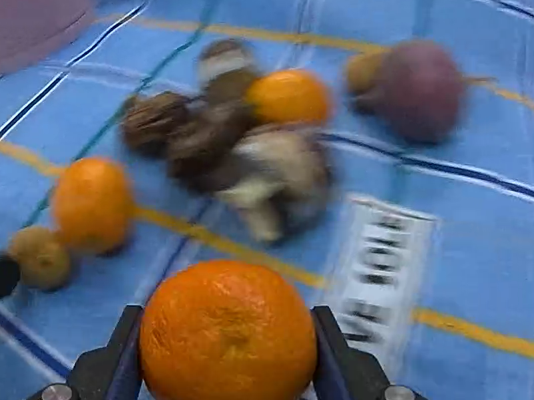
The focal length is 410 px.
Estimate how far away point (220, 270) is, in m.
0.106
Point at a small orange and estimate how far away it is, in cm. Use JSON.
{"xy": [225, 333], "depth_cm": 9.1}
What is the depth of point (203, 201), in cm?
18.4
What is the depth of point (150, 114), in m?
0.188
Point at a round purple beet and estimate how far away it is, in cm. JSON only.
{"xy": [417, 96], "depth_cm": 16.6}
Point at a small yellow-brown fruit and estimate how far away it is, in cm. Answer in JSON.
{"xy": [44, 261], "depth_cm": 15.6}
